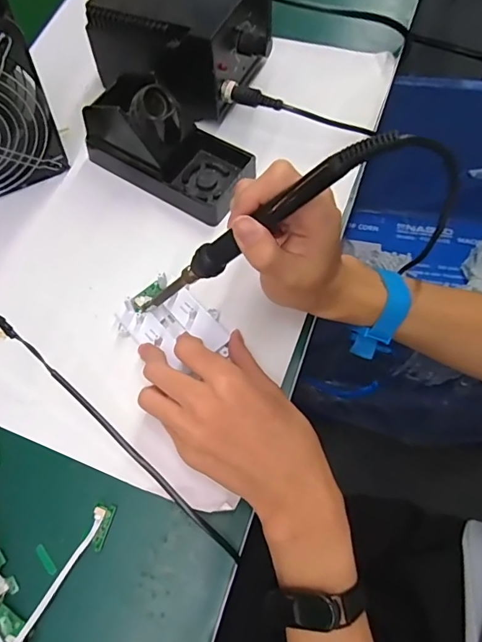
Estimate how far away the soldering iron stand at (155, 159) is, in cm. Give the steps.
Endpoints: (84, 107), (224, 217)
True span: about 16.2 cm
Span in the image = sqrt((224 - 84)^2 + (217 - 107)^2) = 178 px
Focal length: about 460 px
Distance from the camera = focal length * true span / span in the image = 460 * 16.2 / 178 = 41.9 cm
